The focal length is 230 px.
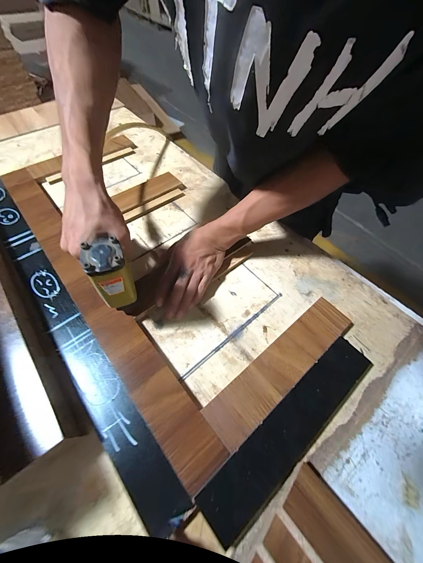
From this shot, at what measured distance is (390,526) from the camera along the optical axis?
26.1 cm

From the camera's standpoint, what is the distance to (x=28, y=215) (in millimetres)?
483

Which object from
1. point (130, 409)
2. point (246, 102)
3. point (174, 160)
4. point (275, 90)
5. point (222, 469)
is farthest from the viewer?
point (174, 160)

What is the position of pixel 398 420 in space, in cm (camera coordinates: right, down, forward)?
(25.8, 19.2, 31.8)

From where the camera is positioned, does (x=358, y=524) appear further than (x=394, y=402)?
No

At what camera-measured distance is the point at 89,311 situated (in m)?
0.37

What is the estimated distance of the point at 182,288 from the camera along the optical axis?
0.38m

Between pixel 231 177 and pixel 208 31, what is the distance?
358mm

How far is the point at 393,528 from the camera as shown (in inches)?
10.24

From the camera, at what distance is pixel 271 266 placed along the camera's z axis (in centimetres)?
45.4

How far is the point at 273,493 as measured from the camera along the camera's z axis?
0.26 metres

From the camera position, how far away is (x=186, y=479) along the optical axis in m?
0.27

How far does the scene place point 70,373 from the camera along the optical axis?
323mm

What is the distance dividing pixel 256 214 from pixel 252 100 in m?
0.18

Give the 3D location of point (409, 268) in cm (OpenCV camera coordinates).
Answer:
(123.6, -7.9, 144.0)

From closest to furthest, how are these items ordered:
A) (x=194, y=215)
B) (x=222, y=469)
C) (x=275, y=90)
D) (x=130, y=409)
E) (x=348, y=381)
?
(x=275, y=90), (x=222, y=469), (x=130, y=409), (x=348, y=381), (x=194, y=215)

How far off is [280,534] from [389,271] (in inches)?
67.11

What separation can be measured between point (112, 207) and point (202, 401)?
28.4 centimetres

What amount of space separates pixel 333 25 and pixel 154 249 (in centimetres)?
39.0

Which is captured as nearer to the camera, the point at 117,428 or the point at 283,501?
the point at 283,501

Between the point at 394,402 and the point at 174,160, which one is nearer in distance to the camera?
the point at 394,402

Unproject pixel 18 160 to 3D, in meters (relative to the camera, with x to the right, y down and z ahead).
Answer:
(-0.531, -0.333, 0.633)

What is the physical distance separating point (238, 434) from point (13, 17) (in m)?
1.19
